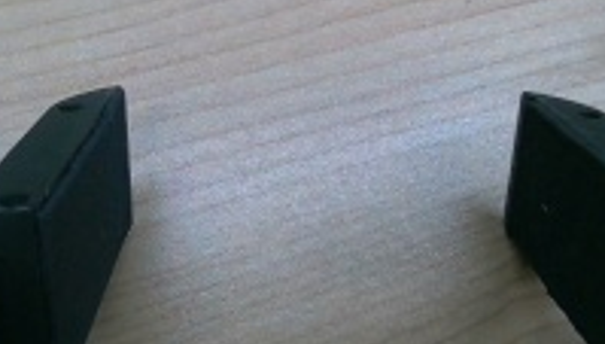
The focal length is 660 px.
Checking: how far is point (509, 199) from my camera right now? Report lengths in cm. Roughly is fine.
Answer: Approx. 11 centimetres
How far does the camera sit from point (165, 199)? Report lengths in cm. Roughly is fine.
Answer: Approx. 11 centimetres
Tell me the distance between the camera and point (335, 196). Report lengths in cm. Roughly is fine.
Answer: Approx. 11 centimetres
How far does the camera sit from point (539, 342)? Report lengths in cm. Roughly is fine.
Answer: Approx. 11 centimetres
